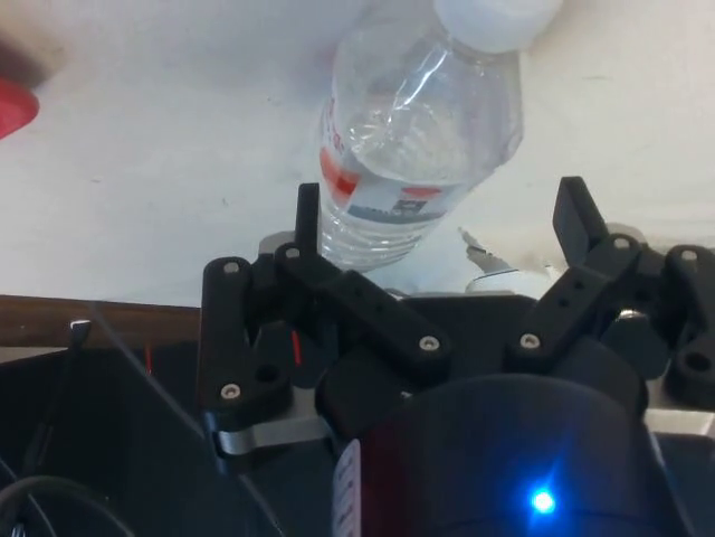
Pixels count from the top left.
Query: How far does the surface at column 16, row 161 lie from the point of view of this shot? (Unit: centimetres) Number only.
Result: 32.6
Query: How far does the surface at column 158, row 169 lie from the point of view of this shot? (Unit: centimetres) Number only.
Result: 35.7
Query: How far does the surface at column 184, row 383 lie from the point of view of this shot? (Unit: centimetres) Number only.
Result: 145.2
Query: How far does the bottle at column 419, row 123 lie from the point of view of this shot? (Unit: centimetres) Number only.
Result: 21.1
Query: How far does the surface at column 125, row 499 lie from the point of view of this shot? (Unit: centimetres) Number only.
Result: 148.7
